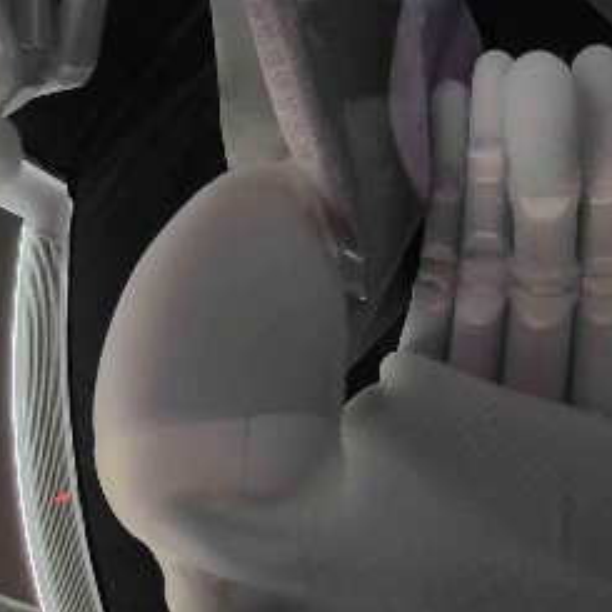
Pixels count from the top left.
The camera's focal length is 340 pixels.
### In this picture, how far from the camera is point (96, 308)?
112.6 cm.

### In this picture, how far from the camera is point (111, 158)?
120.4 cm.

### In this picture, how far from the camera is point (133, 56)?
104.8 cm.

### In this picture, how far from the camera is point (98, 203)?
121.2 cm.

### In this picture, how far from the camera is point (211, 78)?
93.0 cm.

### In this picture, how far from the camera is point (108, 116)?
120.1 cm.

